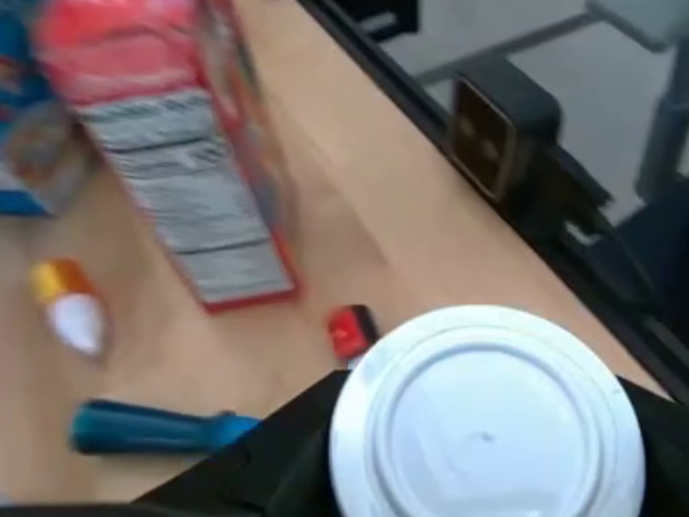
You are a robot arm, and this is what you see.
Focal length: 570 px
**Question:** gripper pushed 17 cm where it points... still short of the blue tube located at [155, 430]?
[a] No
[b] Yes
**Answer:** [a]

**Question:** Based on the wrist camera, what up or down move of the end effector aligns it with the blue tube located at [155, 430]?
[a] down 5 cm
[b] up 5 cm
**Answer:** [a]

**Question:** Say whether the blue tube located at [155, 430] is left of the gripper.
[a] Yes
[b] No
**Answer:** [a]

